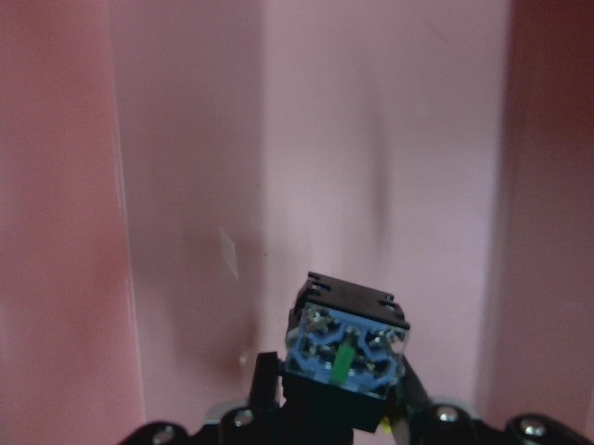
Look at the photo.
What is the depth value of the surface at (579,223)? Tell me briefly. Answer: 187 mm or so.
Find the distance between the surface at (459,291) and the camera. Tell me briefly. Answer: Close to 192 mm.
Depth reading at the surface at (140,69)? Tell me briefly. Answer: Around 167 mm.
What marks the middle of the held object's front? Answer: There is a small green strip in the middle of its blue front.
What distance is the bin walls seen at (548,184) from the camera at? Tell me briefly. Answer: Roughly 183 mm from the viewpoint.
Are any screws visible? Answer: Yes, along the bottom edge.
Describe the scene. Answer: A black gripper at the bottom of the view holds a small black and blue component with metal parts and a green strip. Behind it is a mostly empty, pinkish bin with walls on the left and right. The image is slightly blurry and dim.
